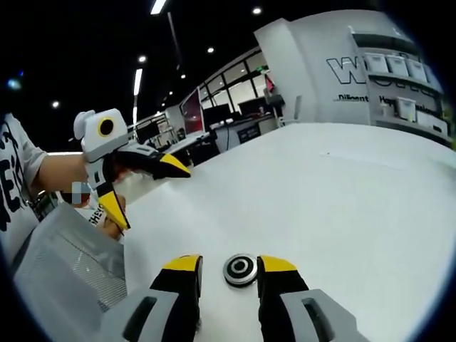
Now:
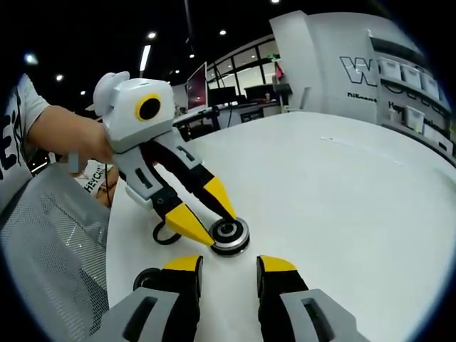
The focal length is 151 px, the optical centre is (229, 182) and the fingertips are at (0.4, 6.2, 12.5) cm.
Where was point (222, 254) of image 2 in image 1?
[235, 286]
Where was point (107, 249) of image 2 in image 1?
[125, 278]
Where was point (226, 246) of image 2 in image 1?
[239, 281]
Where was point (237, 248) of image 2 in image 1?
[249, 282]
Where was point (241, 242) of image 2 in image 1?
[252, 277]
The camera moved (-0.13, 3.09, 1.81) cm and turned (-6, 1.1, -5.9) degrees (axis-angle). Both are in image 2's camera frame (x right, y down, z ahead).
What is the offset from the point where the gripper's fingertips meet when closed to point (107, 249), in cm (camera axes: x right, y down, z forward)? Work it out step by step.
Match in image 1: (125, 278)
Lens distortion: noticeable, but triangulation still works here
Corrected for the turn = (125, 278) rotated by (6, -1.1, 5.9) degrees = (118, 248)
Disparity in x = 118 - 107 = 11 px
Pixels from centre = 118 - 229 = -111 px
Depth = (focal length * move right - pixels from centre * move ahead) / disparity = (151 * (-0.13) - (-111) * 1.81) / 11 = (-19.63 - (-200.91)) / 11 = 181.28 / 11 = 16.5 cm
Right of the camera: about -19.7 cm
Down from the camera: about 10.9 cm
Offset = (right, down, depth) - fingertips = (-19.7, 10.9, 16.5) - (0.4, 6.2, 12.5) = (-20.1, 4.7, 4.0) cm
Between the fingers? no
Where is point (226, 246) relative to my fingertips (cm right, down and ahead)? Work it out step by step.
Match in image 1: (239, 281)
Lens distortion: too large to triangulate
Estimated depth: about 13.3 cm
Right of the camera: about -0.2 cm
Down from the camera: about 6.1 cm
Offset = (right, down, depth) - fingertips = (-0.2, 6.1, 13.3) - (0.4, 6.2, 12.5) = (-0.6, -0.1, 0.8) cm
Between the fingers? maybe
